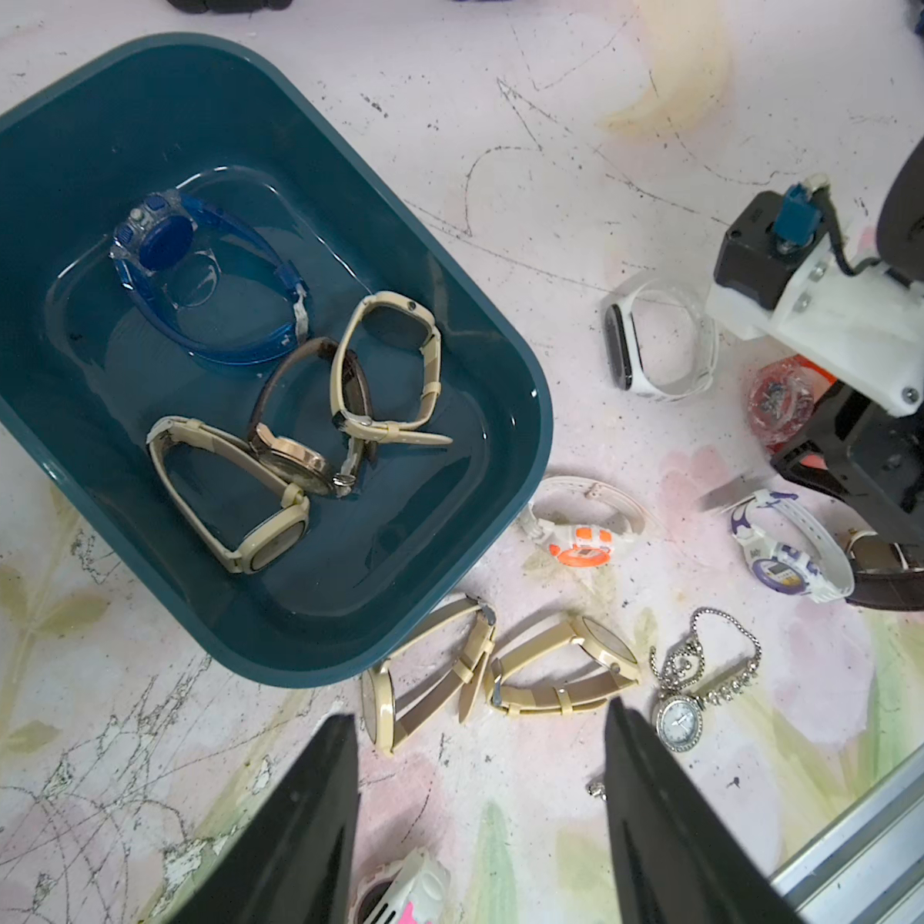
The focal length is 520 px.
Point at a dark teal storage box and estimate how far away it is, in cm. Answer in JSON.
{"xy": [178, 110], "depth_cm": 23.9}
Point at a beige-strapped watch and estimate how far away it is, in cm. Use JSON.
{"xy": [388, 726], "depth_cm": 21.7}
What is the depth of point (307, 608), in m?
0.25
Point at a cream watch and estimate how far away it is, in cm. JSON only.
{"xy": [573, 698], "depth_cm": 25.0}
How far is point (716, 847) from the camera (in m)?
0.06
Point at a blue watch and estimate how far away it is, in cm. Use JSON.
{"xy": [152, 239], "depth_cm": 23.7}
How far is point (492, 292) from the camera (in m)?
0.29
